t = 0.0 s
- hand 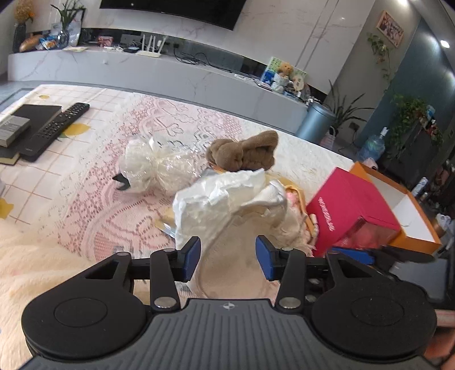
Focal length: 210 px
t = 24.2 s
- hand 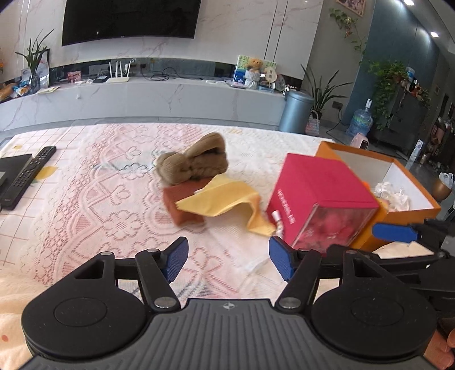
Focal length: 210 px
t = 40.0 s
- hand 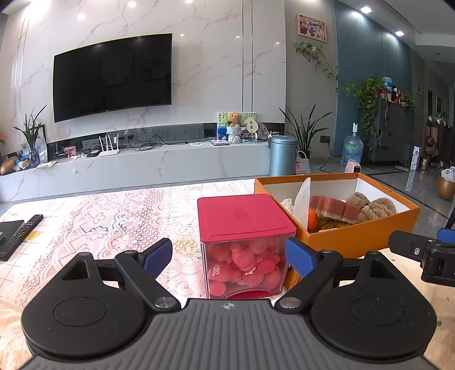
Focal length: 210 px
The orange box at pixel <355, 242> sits 25 cm from the camera.
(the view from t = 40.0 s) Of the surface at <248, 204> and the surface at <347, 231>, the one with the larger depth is the surface at <248, 204>.
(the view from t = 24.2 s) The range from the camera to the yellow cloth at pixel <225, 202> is 30 cm.
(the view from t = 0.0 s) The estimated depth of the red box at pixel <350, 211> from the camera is 26 cm.
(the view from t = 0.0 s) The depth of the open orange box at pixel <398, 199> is 49 cm.
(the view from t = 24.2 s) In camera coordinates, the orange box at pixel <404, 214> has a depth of 25 cm.
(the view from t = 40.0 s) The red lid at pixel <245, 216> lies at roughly 27 cm from the camera.
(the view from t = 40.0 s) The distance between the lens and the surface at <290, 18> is 168 cm.
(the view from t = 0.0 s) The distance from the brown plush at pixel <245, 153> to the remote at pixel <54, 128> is 37 cm.
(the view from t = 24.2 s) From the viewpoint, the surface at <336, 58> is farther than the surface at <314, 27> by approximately 25 cm.
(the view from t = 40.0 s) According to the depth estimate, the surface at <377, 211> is 32 cm from the camera.
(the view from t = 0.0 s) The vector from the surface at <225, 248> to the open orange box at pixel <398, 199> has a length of 59 cm.
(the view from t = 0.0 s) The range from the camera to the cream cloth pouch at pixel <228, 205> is 19 cm.
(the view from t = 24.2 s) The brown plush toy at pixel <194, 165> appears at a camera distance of 35 cm.
